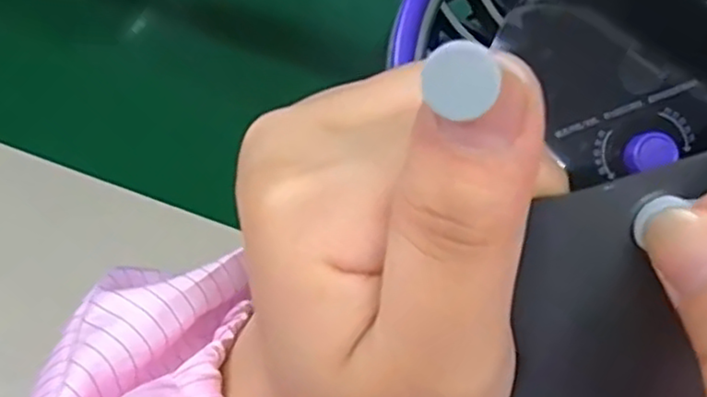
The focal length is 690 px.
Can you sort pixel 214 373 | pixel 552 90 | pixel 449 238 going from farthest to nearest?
pixel 552 90 > pixel 214 373 > pixel 449 238

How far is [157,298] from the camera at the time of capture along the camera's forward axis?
19.0 centimetres

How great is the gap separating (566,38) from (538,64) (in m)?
0.010

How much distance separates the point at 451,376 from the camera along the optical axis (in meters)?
0.109

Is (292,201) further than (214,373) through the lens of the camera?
No

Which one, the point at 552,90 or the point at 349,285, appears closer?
the point at 349,285

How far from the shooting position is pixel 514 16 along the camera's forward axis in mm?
202

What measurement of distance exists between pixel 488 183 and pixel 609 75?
12.3cm

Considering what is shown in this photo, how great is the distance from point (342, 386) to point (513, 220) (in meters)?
0.040

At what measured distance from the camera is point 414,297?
0.103 m

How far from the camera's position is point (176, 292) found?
0.194m

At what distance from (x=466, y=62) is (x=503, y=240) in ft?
0.090

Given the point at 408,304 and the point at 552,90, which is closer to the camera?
the point at 408,304

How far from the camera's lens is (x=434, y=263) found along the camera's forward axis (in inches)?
3.93

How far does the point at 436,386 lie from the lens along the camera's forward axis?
110 millimetres

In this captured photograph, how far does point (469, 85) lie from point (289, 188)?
0.037m

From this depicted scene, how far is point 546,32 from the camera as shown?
197 mm

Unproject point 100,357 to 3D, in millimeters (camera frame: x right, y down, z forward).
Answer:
(-65, 41, 176)

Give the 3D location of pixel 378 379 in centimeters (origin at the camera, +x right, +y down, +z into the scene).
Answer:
(0.4, 2.9, 11.2)

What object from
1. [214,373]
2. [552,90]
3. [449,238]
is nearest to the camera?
[449,238]

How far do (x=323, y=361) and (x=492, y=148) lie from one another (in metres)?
0.046

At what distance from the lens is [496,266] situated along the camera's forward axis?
0.332 feet

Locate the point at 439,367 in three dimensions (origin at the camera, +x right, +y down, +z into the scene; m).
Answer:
(0.013, 0.026, 0.108)
